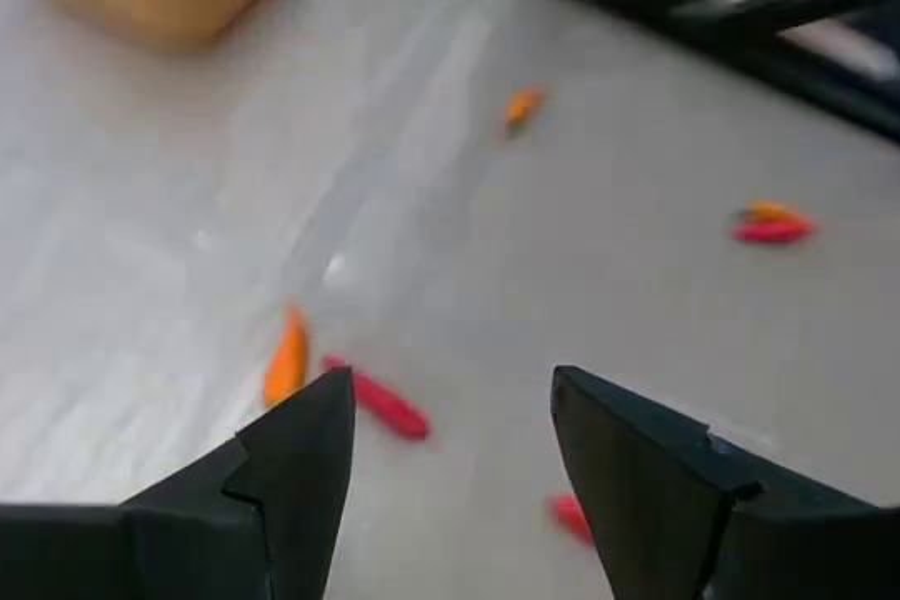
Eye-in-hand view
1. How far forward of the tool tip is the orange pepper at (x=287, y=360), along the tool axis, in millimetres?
128 mm
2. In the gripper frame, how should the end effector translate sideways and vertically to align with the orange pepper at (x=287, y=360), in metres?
left 0.063 m; down 0.053 m
